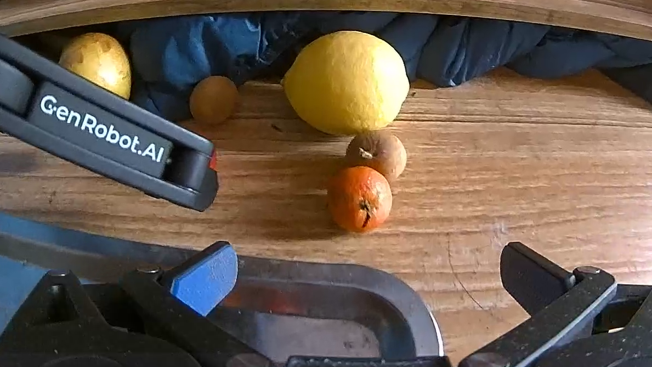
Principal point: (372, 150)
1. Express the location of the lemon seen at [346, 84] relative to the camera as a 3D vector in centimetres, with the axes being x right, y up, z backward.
(-1.0, 2.9, -19.1)
